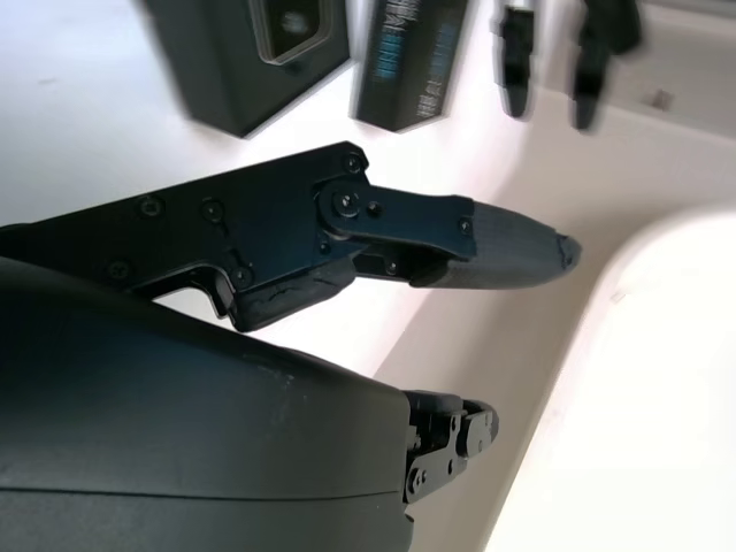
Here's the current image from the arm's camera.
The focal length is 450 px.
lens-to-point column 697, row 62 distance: 112cm
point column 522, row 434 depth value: 77cm
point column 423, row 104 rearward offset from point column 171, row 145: 11cm
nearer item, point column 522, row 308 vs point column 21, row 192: point column 21, row 192
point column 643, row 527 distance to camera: 69cm
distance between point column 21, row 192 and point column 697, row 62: 143cm
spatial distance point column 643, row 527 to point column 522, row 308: 40cm
